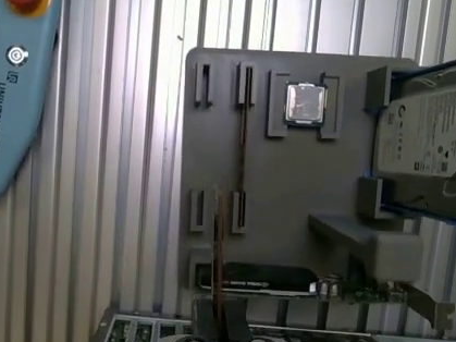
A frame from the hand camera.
Taking the grey tray seen at 271,203 as reference, the silver hard drive appears on the right side in the photo.
the on-screen vertical direction for getting the grey tray seen at 271,203 to the silver hard drive is up
In this photo, the way the silver hard drive must go, left or right, to reach the small square processor chip is left.
